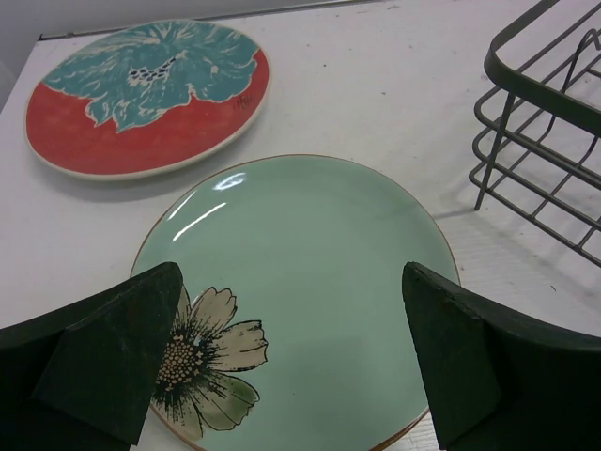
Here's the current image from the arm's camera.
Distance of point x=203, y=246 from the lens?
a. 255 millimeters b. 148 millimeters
a. 255 millimeters

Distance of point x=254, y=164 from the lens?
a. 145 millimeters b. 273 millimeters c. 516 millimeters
b. 273 millimeters

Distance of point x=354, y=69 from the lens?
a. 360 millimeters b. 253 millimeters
a. 360 millimeters

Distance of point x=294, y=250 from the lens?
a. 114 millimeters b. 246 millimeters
b. 246 millimeters

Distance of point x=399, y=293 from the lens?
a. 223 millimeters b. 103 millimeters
a. 223 millimeters

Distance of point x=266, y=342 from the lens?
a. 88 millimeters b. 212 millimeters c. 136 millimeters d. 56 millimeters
b. 212 millimeters

